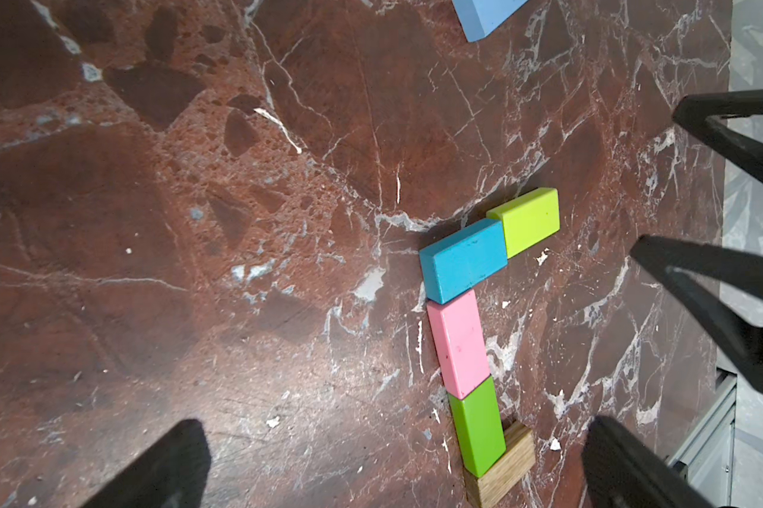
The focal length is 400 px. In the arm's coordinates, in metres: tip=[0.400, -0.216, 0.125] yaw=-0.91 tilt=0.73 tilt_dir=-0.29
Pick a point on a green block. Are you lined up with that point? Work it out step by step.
Green block: pixel (475, 410)
Going straight down, the gripper lands at: (254, 315)
Offset right in the picture ≈ 0.135 m
Offset up in the picture ≈ -0.082 m
Picture right, in the arm's axes = (cos(yaw), sin(yaw)) = (cos(-0.91), sin(-0.91)) = (0.614, -0.790)
Picture up, in the arm's axes = (-sin(yaw), cos(yaw)) = (0.790, 0.614)
Move = offset right × picture right + offset up × picture up = 0.135 × (0.614, -0.790) + (-0.082) × (0.790, 0.614) = (0.018, -0.157) m
New position = tip + move = (0.400, -0.216) + (0.018, -0.157) = (0.418, -0.373) m
Distance to move = √(0.018² + (-0.157)²) = 0.158 m
Lined up (within 0.02 m)? 0.158 ≥ 0.02, so no
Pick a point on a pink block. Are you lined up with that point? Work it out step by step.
Pink block: pixel (455, 324)
Going straight down, the gripper lands at: (254, 315)
Offset right in the picture ≈ 0.115 m
Offset up in the picture ≈ -0.023 m
Picture right, in the arm's axes = (cos(yaw), sin(yaw)) = (cos(-0.91), sin(-0.91)) = (0.614, -0.790)
Picture up, in the arm's axes = (-sin(yaw), cos(yaw)) = (0.790, 0.614)
Move = offset right × picture right + offset up × picture up = 0.115 × (0.614, -0.790) + (-0.023) × (0.790, 0.614) = (0.052, -0.105) m
New position = tip + move = (0.400, -0.216) + (0.052, -0.105) = (0.452, -0.321) m
Distance to move = √(0.052² + (-0.105)²) = 0.117 m
Lined up (within 0.02 m)? 0.117 ≥ 0.02, so no
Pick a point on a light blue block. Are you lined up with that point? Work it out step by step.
Light blue block: pixel (487, 0)
Going straight down, the gripper lands at: (254, 315)
Offset right in the picture ≈ 0.132 m
Offset up in the picture ≈ 0.156 m
Picture right, in the arm's axes = (cos(yaw), sin(yaw)) = (cos(-0.91), sin(-0.91)) = (0.614, -0.790)
Picture up, in the arm's axes = (-sin(yaw), cos(yaw)) = (0.790, 0.614)
Move = offset right × picture right + offset up × picture up = 0.132 × (0.614, -0.790) + 0.156 × (0.790, 0.614) = (0.204, -0.008) m
New position = tip + move = (0.400, -0.216) + (0.204, -0.008) = (0.604, -0.224) m
Distance to move = √(0.204² + (-0.008)²) = 0.204 m
Lined up (within 0.02 m)? 0.204 ≥ 0.02, so no
